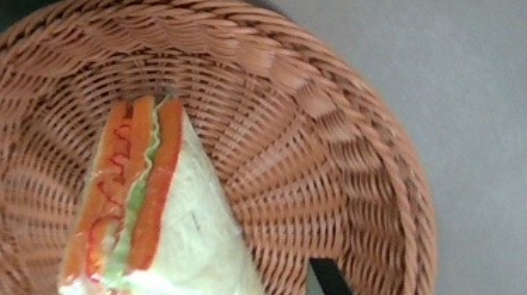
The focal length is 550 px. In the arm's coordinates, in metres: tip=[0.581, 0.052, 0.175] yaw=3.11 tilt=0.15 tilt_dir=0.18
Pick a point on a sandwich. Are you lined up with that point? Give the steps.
Sandwich: pixel (148, 225)
Going straight down, the gripper lands at: (199, 148)
Error right in the image: about -0.014 m
Error up in the image: about -0.016 m
Image right, in the arm's axes = (cos(yaw), sin(yaw)) = (cos(3.11), sin(3.11)) = (-1.000, 0.032)
Image up, in the arm's axes = (-sin(yaw), cos(yaw)) = (-0.032, -1.000)
Move = error right * image right + error up * image up = -0.014 * (-1.000, 0.032) + (-0.016) * (-0.032, -1.000) = (0.015, 0.016) m
Goal = tip + move = (0.581, 0.052) + (0.015, 0.016) = (0.596, 0.068) m
Distance to move = sqrt(0.015^2 + 0.016^2) = 0.022 m
Lined up (within 0.02 m)? 0.022 >= 0.02, so no
